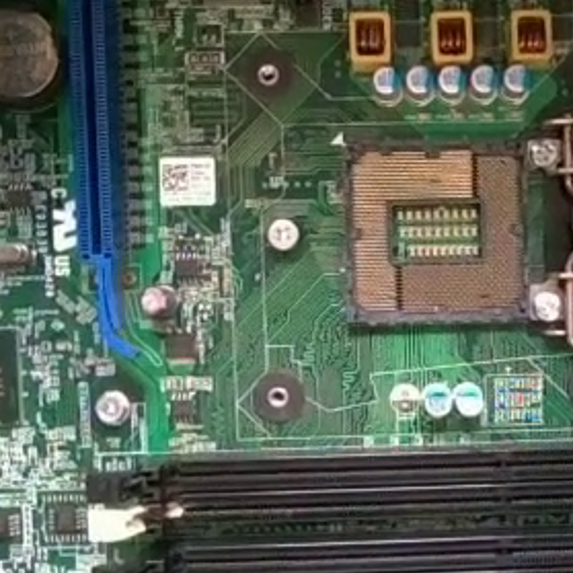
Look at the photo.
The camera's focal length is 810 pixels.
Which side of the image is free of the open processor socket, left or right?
left
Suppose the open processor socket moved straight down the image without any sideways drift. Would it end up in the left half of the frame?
no
